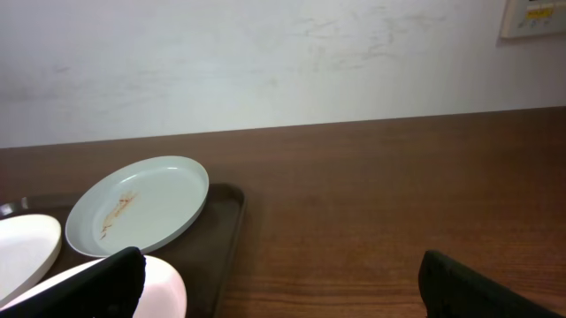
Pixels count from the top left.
Depth of point x=366, y=238 from the viewer in cm?

about 32.4 cm

Can you tell how far point x=394, y=37 is from the camera in cm?

about 51.7 cm

how far away is point x=67, y=189 from the camera in this shot
Measure in cm.

about 50.3 cm

Camera distance of point x=200, y=178 in cm?

about 43.2 cm

So how far away from us is point x=352, y=213 in this picture in cm?

about 36.3 cm

